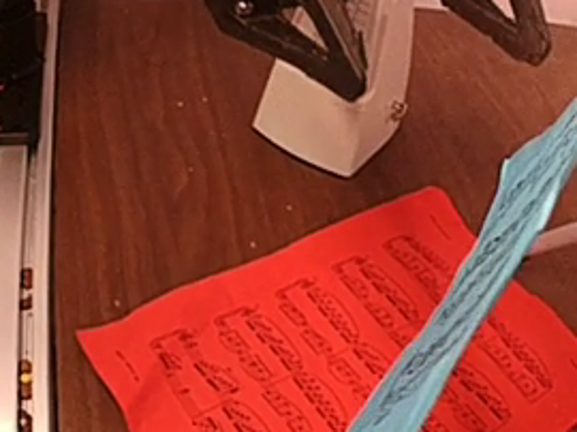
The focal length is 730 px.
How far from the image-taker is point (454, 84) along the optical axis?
700 mm

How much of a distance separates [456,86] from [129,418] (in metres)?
0.473

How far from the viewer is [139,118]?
1.879 ft

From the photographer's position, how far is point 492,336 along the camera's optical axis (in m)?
0.464

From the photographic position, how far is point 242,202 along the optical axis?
521mm

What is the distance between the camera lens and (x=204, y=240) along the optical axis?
48.7 cm

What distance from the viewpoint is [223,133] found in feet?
1.891

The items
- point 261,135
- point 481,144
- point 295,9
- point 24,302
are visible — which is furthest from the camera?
point 481,144

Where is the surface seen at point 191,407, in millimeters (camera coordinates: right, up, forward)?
(-54, -106, 390)

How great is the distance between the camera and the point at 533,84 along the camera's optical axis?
2.417 feet

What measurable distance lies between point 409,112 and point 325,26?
408 millimetres

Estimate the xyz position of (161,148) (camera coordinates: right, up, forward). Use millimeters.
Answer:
(-97, 52, 550)

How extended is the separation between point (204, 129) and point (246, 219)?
105mm

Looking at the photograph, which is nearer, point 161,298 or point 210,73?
point 161,298

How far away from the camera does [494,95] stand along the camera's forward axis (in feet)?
2.302

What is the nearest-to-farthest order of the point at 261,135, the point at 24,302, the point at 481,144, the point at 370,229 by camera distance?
the point at 24,302
the point at 370,229
the point at 261,135
the point at 481,144

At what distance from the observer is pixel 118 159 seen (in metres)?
0.534

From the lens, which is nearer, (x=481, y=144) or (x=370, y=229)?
(x=370, y=229)

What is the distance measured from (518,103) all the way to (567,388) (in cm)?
34.1

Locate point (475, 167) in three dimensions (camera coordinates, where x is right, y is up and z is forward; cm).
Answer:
(15.9, 4.2, 60.4)

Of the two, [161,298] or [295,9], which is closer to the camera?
[295,9]

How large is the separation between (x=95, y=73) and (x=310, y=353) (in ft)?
1.077

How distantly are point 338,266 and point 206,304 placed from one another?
0.098m
